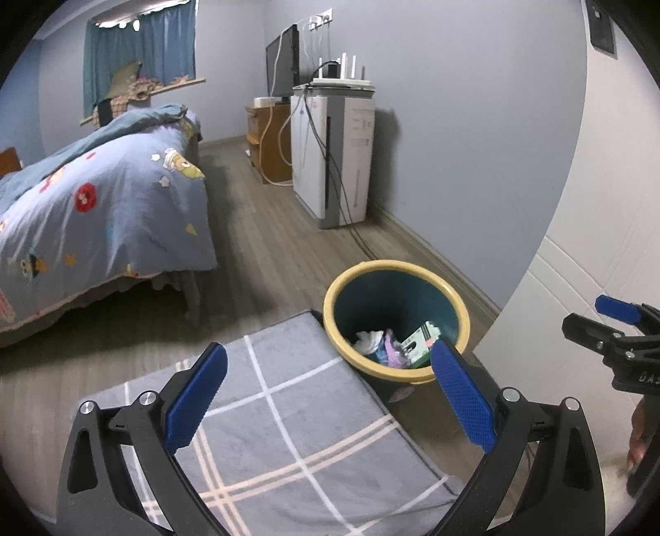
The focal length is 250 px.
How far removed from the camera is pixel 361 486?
0.764 feet

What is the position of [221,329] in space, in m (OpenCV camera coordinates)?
(-0.321, 0.168, 0.686)

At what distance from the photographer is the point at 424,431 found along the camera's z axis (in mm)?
477

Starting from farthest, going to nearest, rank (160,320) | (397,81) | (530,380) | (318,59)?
(318,59)
(397,81)
(160,320)
(530,380)

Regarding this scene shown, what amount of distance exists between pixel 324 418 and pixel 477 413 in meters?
0.294

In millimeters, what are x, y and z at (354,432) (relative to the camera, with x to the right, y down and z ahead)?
(32, 215, 292)

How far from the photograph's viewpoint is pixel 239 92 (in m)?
2.257

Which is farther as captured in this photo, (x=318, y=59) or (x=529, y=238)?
(x=318, y=59)

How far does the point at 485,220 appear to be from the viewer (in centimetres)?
64.1

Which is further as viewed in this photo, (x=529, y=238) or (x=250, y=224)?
(x=250, y=224)

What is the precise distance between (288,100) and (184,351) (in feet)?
4.760

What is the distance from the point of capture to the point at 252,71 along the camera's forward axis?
7.049 ft

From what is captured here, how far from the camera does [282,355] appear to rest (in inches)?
15.07

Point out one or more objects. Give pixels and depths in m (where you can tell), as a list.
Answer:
- blue cartoon-print duvet (103,206)
- grey checked cushion (289,433): 0.291 m

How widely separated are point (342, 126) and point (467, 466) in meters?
1.121

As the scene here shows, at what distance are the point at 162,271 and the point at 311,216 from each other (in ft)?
2.437

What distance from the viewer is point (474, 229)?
69.3cm

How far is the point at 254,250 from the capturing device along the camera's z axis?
978 millimetres
